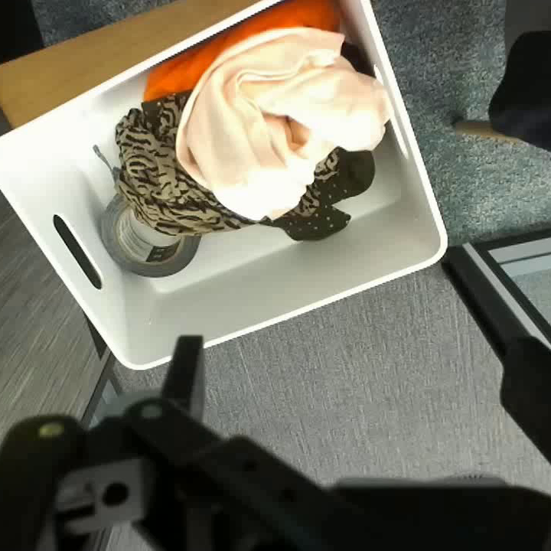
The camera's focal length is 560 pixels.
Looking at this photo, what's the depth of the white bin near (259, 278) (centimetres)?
About 71.0 centimetres
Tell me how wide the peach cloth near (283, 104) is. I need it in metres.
About 0.181 metres
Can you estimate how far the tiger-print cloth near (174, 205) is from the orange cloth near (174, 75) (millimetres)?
About 140 millimetres
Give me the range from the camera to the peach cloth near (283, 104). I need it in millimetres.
About 517 millimetres
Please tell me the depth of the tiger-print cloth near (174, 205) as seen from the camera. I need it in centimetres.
About 64.3 centimetres
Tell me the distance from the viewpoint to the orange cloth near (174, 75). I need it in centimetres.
About 59.6 centimetres
